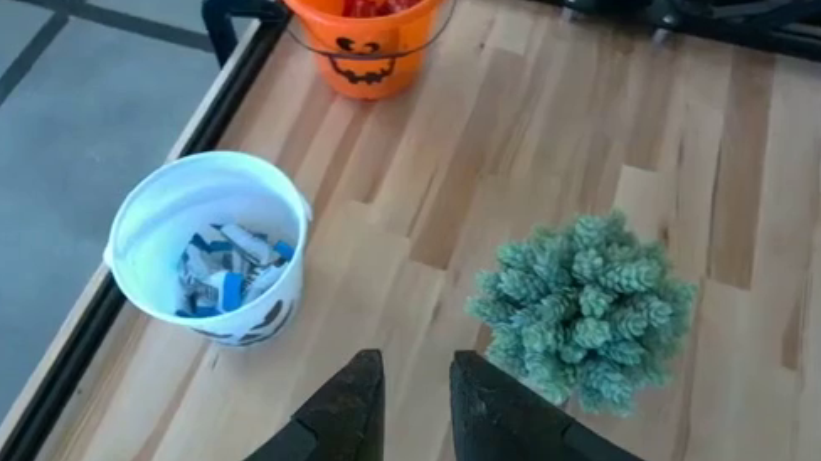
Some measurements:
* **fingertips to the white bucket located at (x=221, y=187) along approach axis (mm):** 366
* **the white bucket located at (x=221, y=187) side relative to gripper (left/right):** left
